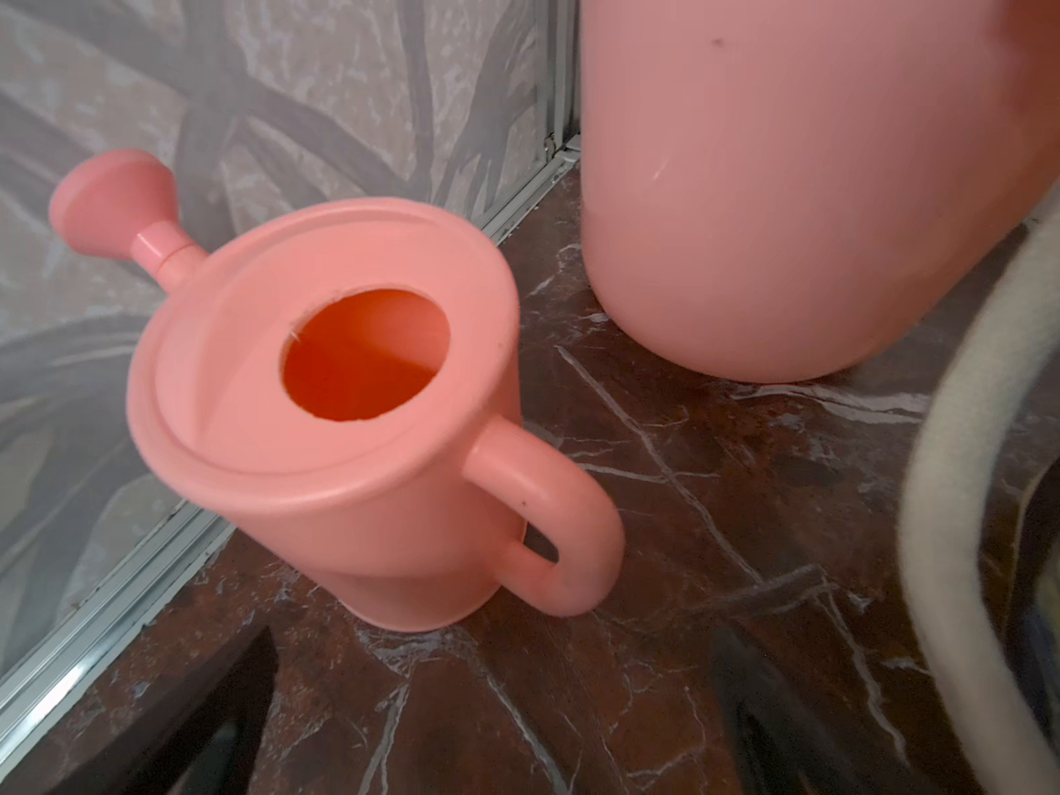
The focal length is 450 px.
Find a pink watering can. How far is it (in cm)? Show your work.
Location: (401, 492)
Edges: (151, 468), (517, 305)
Size in pixels = √((517 − 151)² + (468 − 305)²) = 401 px
Real size ≈ 8.5 cm
Depth = focal length × real size / size in pixels = 450 × 8.5 / 401 = 9.5 cm
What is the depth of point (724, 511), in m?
0.192
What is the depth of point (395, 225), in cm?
12.5
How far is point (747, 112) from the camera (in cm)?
12.6
